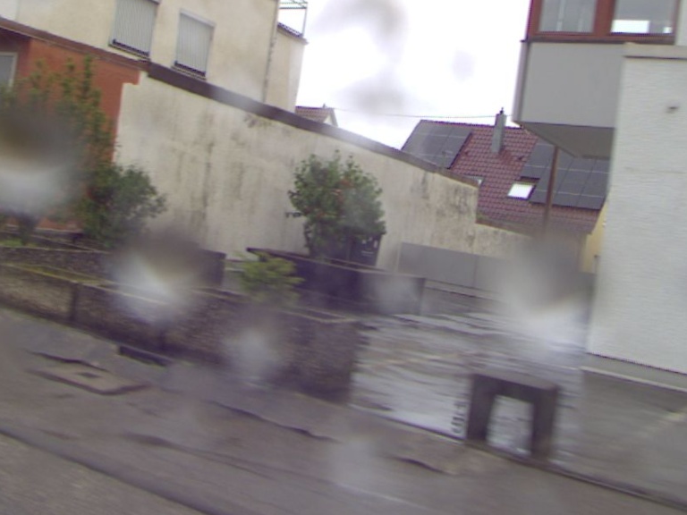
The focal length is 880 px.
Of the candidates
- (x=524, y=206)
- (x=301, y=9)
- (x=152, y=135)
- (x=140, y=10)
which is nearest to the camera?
(x=152, y=135)

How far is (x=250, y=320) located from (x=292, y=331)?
366 millimetres

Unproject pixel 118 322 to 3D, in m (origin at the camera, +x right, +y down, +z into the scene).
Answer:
(-1.90, 0.52, 7.37)

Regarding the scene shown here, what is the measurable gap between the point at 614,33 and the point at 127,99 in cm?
739

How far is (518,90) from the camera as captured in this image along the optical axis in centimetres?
1360

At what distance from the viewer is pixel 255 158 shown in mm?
16663

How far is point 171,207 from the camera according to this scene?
14732 millimetres

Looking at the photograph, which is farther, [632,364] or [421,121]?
[421,121]

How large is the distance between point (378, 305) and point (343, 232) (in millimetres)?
1522

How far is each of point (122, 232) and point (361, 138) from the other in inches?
331

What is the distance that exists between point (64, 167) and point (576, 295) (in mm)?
13444

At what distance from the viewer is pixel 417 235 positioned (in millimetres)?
23477

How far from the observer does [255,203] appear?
55.4 ft

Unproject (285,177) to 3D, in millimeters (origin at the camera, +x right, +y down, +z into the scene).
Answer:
(-1179, -1569, 17673)

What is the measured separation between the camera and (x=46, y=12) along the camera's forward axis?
50.8 ft

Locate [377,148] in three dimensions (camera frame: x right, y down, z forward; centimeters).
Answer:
(79, -249, 2084)

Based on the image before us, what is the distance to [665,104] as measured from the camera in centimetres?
983

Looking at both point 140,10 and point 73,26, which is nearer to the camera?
point 73,26

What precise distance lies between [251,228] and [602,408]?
8567 millimetres

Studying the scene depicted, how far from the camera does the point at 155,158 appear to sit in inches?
560

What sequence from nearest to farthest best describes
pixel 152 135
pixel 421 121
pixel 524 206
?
pixel 152 135 → pixel 524 206 → pixel 421 121

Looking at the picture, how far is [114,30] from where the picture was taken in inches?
669
